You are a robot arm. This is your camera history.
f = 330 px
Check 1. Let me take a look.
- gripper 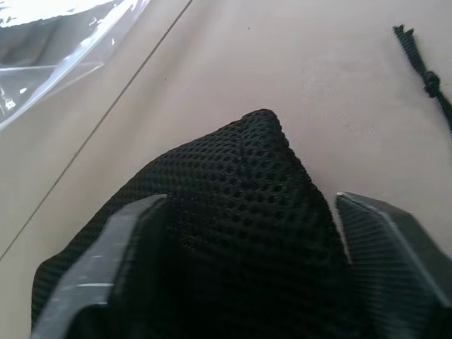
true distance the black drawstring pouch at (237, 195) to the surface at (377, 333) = 1.9 inches
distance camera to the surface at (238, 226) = 3.6 inches
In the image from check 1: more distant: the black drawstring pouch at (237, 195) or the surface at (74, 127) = the surface at (74, 127)
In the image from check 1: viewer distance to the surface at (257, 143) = 4.1 inches
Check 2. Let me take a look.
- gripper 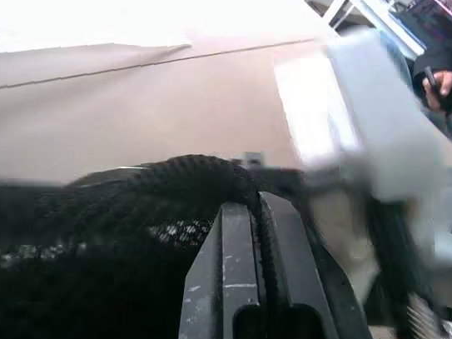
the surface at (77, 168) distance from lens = 7.0 inches
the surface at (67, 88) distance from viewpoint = 7.7 inches
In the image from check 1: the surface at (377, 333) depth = 2.9 inches
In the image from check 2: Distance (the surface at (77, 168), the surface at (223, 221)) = 5.3 inches
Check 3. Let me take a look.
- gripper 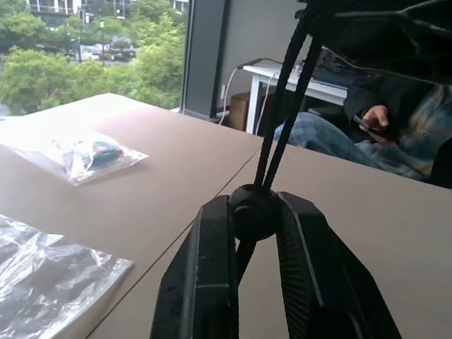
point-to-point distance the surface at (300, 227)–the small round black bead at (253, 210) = 0.8 inches
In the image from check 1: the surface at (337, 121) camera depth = 4.8 inches
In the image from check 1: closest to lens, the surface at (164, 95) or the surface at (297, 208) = the surface at (297, 208)
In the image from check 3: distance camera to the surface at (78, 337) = 8.6 inches
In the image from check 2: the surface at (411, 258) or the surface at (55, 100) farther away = the surface at (55, 100)
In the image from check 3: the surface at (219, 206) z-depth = 3.5 inches
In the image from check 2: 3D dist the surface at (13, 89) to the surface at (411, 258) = 7.8 inches
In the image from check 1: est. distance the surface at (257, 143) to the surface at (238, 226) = 1.1 inches
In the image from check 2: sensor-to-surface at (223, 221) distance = 2.7 inches
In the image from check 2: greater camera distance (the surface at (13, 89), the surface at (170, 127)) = the surface at (170, 127)
